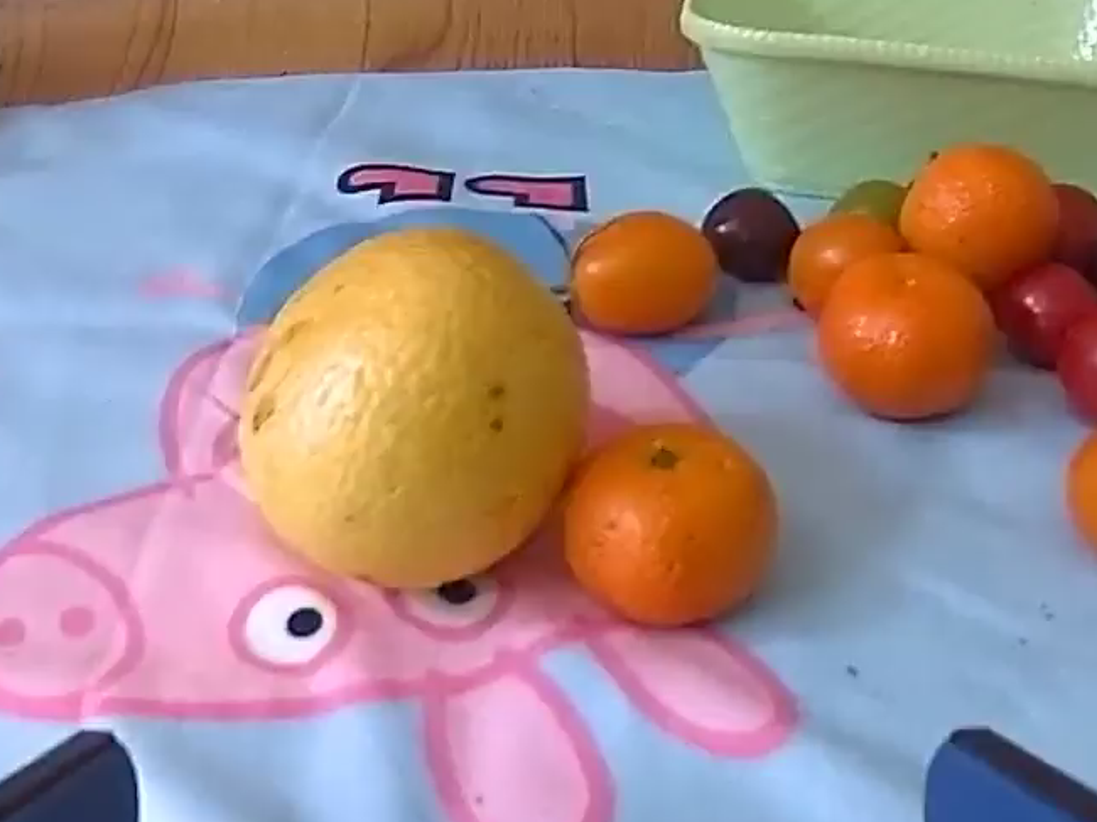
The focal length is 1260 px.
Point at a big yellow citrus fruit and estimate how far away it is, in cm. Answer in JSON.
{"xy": [417, 392], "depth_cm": 19.7}
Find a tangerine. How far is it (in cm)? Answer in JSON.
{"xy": [670, 513], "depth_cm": 20.6}
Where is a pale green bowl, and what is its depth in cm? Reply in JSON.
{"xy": [849, 64], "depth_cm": 32.7}
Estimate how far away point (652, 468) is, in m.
0.211
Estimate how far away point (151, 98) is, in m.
0.472
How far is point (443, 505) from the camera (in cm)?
20.2
